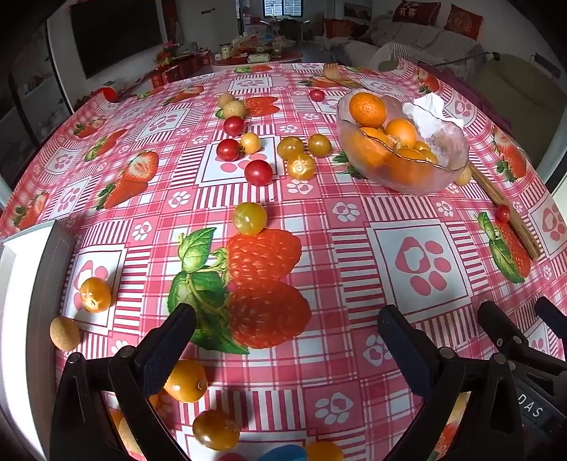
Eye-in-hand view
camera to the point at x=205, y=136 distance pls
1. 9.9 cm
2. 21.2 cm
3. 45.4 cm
2. 21.2 cm
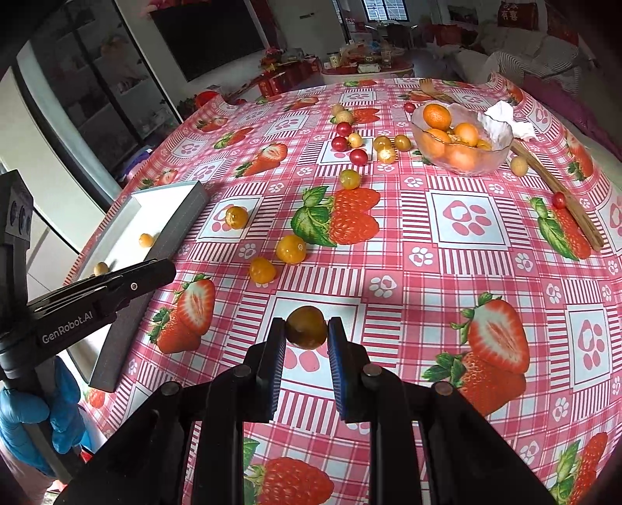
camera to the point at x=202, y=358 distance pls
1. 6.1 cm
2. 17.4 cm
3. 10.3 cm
2. 17.4 cm
